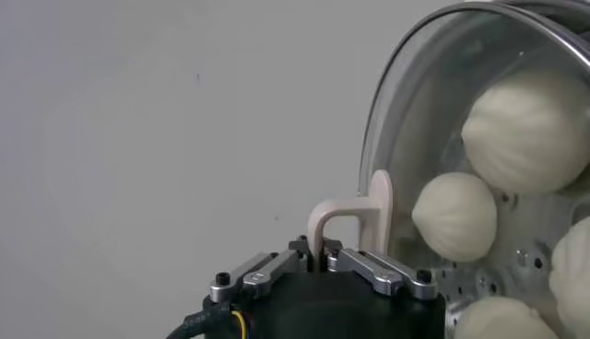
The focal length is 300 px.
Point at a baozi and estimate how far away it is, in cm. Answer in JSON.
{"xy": [454, 213], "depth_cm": 24.3}
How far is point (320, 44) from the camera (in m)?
0.480
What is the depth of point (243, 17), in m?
0.466
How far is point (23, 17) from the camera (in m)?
0.453
